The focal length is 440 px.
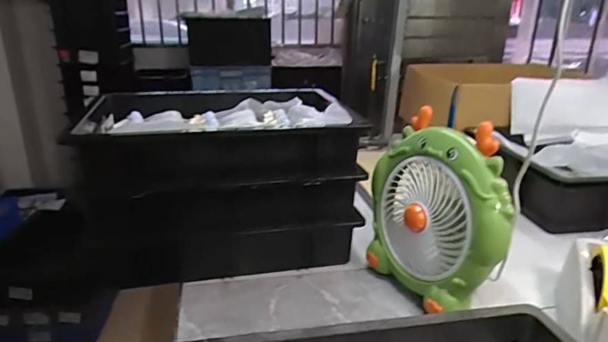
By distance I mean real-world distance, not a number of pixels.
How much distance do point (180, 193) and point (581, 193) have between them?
732 mm

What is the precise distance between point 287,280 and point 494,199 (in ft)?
1.216

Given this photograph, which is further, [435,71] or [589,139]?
[435,71]

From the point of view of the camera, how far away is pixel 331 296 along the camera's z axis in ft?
2.251

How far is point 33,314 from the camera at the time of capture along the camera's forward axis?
2.007 meters

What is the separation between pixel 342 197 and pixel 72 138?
43.8cm

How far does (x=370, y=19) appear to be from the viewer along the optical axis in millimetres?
1943

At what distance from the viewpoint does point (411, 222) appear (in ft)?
2.080

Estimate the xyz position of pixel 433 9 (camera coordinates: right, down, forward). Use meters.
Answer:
(0.636, -0.792, 2.152)

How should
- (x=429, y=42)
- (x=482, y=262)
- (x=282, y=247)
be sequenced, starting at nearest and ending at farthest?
(x=482, y=262) < (x=282, y=247) < (x=429, y=42)

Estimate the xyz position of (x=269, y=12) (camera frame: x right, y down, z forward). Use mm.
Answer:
(-194, -880, 2434)

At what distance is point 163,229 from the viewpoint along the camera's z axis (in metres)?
0.702

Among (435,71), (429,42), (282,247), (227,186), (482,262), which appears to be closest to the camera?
(482,262)

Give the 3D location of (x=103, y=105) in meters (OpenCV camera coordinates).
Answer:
(-0.487, -0.160, 1.065)

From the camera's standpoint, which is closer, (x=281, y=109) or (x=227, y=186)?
(x=227, y=186)

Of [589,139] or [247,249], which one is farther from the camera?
[589,139]

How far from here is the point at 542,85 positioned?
1.080 meters

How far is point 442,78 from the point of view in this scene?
1382 mm

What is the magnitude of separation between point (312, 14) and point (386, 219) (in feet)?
7.373

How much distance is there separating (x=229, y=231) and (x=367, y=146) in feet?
2.645

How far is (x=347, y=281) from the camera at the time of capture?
724 mm

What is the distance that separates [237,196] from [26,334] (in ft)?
6.464

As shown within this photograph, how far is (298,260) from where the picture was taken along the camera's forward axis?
0.768 metres
